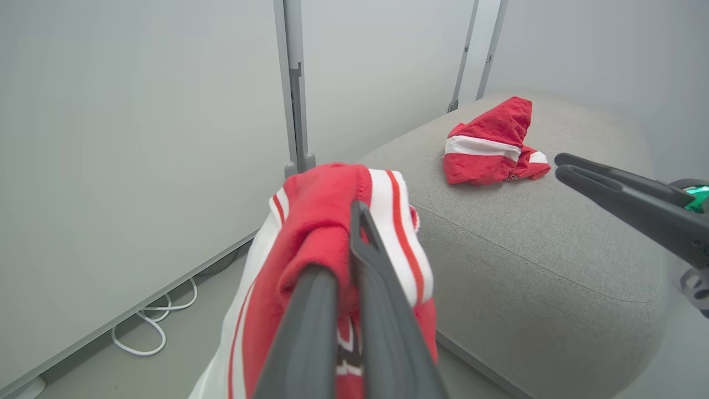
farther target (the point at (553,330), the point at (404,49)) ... the point at (404,49)
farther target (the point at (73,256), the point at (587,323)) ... the point at (73,256)
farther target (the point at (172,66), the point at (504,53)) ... the point at (504,53)
